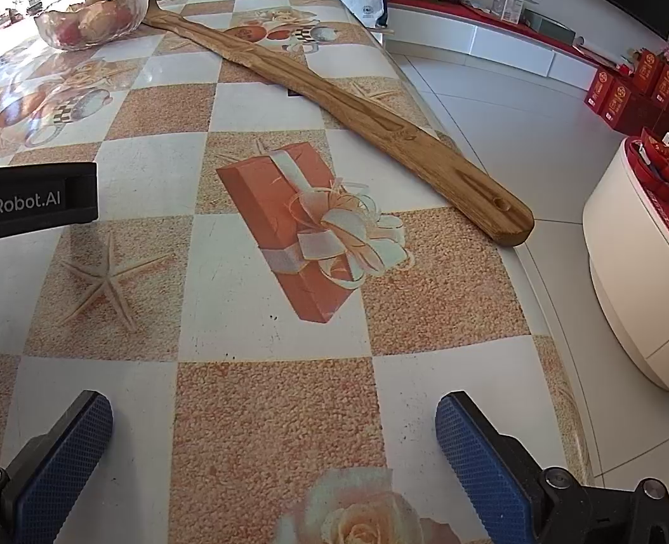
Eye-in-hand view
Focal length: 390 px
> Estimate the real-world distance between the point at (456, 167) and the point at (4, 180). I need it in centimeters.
about 18.1 cm
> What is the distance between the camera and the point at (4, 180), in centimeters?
about 8.8 cm
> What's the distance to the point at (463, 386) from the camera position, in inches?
about 4.8 in
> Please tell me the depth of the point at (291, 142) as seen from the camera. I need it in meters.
about 0.193 m
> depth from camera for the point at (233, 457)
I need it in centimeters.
about 10.0 cm
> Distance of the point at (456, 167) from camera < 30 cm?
yes
